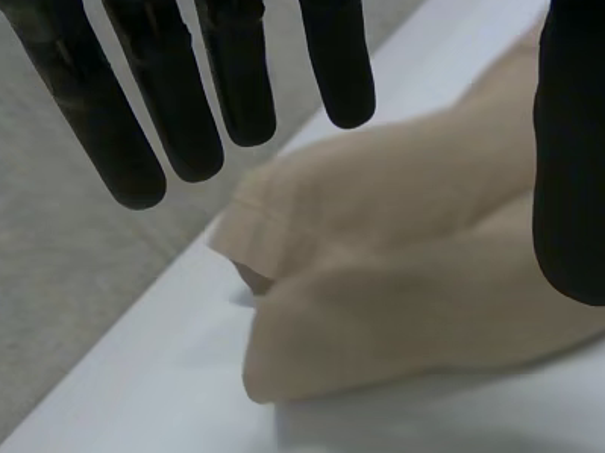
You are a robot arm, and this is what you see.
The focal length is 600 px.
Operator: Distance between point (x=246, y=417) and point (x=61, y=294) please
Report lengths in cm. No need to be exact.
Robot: Roughly 27 centimeters in a straight line.
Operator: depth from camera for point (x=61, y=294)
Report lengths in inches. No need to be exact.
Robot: 21 inches.
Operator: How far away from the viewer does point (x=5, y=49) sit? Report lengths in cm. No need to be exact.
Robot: About 52 centimeters from the camera.
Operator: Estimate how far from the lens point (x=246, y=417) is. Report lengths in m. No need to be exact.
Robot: It's 0.33 meters away.
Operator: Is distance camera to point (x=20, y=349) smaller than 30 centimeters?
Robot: nope
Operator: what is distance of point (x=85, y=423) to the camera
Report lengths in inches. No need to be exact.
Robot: Somewhere near 17 inches.
